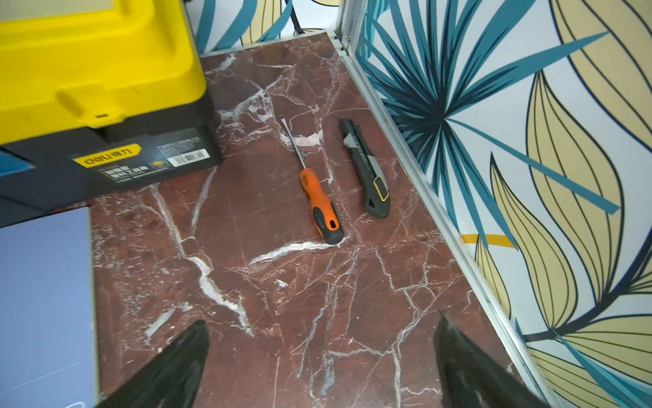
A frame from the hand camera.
[INFO] L/R offset from the gripper to the utility knife located at (x=367, y=168): Right: 6.5 centimeters.
[INFO] the screwdriver located at (x=317, y=198) offset from the jaw tips along pointing direction: 20.1 centimeters.
[INFO] the screwdriver located at (x=317, y=198) left/right from fingers: Left: 0.7 centimeters.
[INFO] the utility knife located at (x=367, y=168) offset from the jaw tips along pointing direction: 25.0 centimeters.
